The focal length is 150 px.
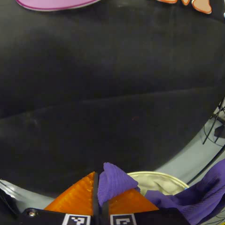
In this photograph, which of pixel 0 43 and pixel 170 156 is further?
pixel 170 156

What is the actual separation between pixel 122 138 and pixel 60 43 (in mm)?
425

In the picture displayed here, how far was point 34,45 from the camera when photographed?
0.284 metres

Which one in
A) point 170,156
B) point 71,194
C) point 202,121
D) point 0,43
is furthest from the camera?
point 170,156

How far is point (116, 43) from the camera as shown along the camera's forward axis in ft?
1.175

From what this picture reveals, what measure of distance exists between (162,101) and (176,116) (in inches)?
5.98

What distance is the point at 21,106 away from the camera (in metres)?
0.342

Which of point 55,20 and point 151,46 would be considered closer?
point 55,20

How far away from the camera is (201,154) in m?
1.095

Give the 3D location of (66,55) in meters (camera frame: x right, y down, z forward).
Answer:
(-0.111, -0.160, 0.331)

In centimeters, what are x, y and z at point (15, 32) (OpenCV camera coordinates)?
(-21.9, -21.0, 24.6)

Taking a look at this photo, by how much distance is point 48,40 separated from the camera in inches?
11.53

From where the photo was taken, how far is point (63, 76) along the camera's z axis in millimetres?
356

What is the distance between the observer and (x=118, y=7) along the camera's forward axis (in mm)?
295

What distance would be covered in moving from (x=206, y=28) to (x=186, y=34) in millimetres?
129

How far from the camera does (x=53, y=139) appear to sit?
43.6cm

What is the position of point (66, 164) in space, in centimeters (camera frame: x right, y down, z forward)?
(-17.0, 22.5, 51.7)

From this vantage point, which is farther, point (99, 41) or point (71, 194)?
point (99, 41)

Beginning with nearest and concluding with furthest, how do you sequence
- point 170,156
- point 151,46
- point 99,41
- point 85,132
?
point 99,41
point 151,46
point 85,132
point 170,156

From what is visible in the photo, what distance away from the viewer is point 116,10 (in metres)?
0.300

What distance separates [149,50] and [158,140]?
1.509ft

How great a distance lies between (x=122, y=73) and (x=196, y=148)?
1110mm

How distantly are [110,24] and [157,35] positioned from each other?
0.149 metres
